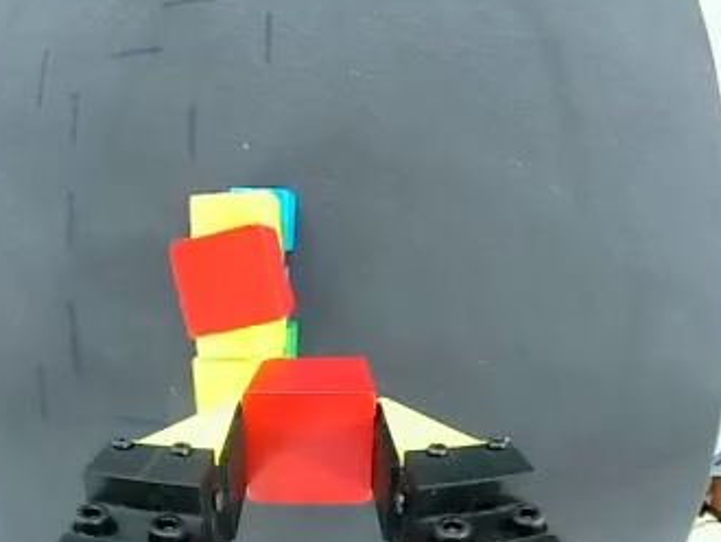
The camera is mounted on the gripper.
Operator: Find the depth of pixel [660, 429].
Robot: 263mm
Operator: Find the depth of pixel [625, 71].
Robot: 254mm
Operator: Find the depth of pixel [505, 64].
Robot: 250mm
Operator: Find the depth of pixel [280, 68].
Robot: 245mm
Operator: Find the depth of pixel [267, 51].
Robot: 244mm
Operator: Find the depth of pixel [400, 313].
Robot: 252mm
